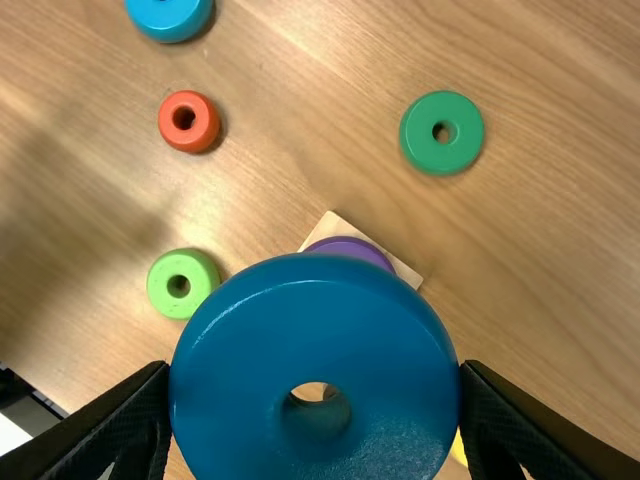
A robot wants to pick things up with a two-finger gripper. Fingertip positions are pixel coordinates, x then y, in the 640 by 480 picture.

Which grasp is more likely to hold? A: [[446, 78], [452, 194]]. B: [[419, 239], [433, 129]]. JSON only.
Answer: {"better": "A", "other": "finger_hits_object"}

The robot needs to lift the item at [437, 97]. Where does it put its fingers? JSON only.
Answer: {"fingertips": [[403, 93], [470, 180]]}

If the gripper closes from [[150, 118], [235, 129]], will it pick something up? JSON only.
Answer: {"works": true}

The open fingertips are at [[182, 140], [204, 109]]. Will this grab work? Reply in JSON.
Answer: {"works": false, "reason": "too_narrow"}

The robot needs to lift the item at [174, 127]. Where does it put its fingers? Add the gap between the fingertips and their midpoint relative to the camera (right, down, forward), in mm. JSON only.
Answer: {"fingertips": [[170, 161], [216, 87]], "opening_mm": 65, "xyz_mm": [-90, -87, 289]}

